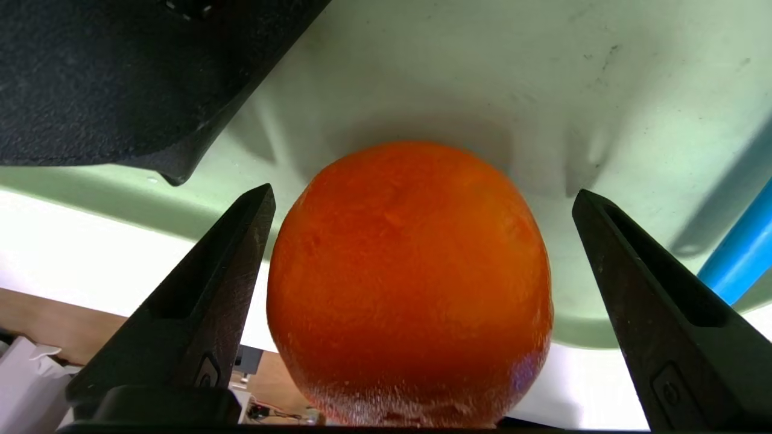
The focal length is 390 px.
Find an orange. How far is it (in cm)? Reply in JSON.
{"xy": [411, 302], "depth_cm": 7.5}
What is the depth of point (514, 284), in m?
0.077
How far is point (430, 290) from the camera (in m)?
0.075
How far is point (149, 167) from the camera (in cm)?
10.8
